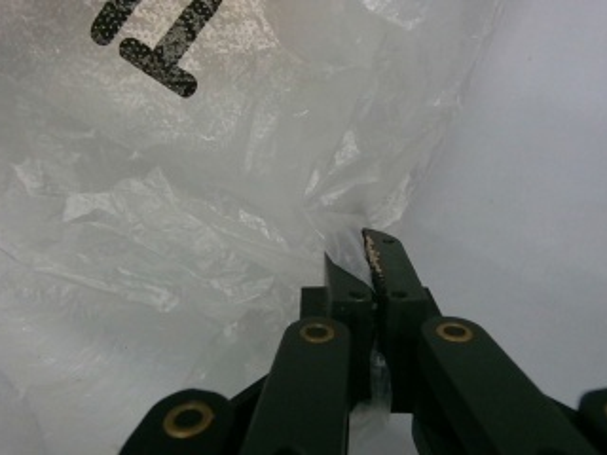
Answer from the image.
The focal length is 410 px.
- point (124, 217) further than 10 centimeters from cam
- yes
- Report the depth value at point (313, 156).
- The camera is 16.1 centimeters from point (313, 156).
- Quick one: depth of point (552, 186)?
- It's roughly 13.1 centimeters from the lens.
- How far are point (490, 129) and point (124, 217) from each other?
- It comes to 14.8 centimeters.
